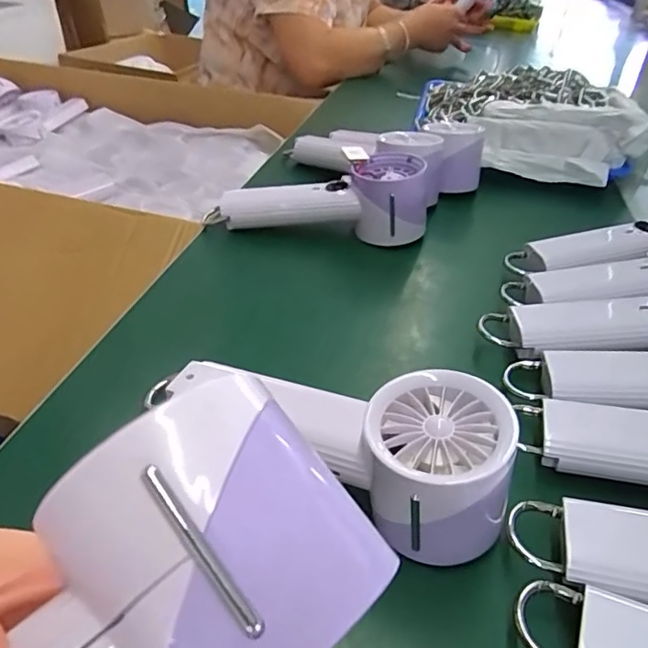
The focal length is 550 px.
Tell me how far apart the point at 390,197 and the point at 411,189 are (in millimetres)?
25

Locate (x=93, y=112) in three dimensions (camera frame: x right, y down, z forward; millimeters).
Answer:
(-397, -367, 968)

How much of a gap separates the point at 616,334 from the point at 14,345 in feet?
1.685

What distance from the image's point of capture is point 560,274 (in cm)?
39.6

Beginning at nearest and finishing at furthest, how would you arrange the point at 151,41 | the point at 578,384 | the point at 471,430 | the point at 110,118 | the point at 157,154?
the point at 471,430
the point at 578,384
the point at 157,154
the point at 110,118
the point at 151,41

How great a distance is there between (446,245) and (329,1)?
26.24 inches

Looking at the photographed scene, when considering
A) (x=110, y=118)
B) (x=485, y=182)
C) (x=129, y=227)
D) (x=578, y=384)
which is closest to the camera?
(x=578, y=384)

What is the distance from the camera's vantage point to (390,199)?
1.437 ft

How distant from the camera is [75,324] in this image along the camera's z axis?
1.762 ft

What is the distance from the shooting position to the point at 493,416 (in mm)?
230

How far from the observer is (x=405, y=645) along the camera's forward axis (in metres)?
0.218

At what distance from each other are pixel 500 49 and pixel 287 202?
1552 millimetres

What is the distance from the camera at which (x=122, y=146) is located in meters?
0.899

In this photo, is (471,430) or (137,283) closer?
(471,430)

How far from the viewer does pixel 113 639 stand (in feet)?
0.361

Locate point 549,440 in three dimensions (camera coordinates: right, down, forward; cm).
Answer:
(11.4, 5.9, 27.3)

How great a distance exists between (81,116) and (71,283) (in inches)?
21.90

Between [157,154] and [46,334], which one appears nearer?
[46,334]

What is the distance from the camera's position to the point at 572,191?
1.888 feet

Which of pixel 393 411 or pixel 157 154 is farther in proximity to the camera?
pixel 157 154

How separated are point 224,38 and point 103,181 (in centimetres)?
55.7

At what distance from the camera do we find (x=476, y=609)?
0.225 metres

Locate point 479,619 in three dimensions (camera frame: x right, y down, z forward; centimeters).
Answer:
(6.4, 12.1, 22.2)
